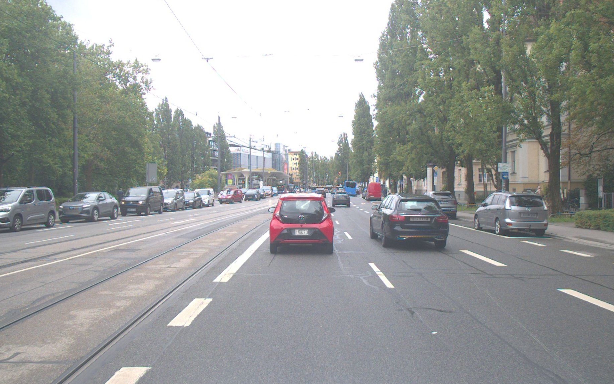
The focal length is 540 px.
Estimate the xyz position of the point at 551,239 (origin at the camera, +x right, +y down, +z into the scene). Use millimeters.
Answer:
(8491, 1562, 18515)

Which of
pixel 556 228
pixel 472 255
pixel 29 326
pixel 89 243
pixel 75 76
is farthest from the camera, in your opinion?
pixel 75 76

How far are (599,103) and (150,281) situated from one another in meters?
20.3

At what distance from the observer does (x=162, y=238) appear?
17.2 metres

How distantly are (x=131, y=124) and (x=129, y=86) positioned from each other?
8572 millimetres

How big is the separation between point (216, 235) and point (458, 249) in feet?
27.8

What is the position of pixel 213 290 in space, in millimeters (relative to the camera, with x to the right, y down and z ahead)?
(-1468, 1469, 8447)

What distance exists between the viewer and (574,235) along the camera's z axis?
1882 centimetres

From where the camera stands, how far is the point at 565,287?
8.96 metres

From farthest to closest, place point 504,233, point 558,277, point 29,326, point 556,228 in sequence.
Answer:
point 556,228, point 504,233, point 558,277, point 29,326

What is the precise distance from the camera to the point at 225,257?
12646mm

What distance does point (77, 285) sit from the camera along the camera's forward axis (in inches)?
352

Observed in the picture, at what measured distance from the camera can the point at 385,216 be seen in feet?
45.7

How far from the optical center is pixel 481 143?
36.0 metres

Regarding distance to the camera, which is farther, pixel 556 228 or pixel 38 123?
pixel 38 123

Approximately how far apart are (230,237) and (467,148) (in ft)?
78.6

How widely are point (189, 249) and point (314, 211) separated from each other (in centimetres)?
374

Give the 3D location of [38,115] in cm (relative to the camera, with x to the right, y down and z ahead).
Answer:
(-2202, -593, 4440)

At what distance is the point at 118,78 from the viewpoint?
69711 mm

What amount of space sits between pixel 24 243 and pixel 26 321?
38.2ft

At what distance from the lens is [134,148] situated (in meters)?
69.6

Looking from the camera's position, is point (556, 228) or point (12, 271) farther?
point (556, 228)

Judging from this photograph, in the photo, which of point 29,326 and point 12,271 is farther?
point 12,271
